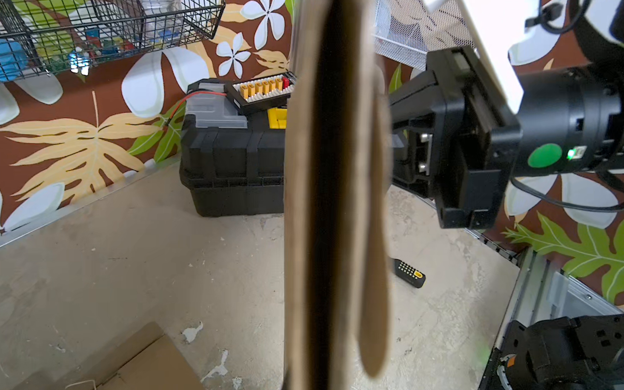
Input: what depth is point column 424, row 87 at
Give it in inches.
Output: about 6.8 in
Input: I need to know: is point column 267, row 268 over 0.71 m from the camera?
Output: no
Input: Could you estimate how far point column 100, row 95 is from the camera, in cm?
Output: about 51.4 cm
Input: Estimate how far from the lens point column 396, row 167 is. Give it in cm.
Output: about 20.3 cm
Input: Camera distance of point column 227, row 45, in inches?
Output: about 26.1 in
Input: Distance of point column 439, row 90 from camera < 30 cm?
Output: yes
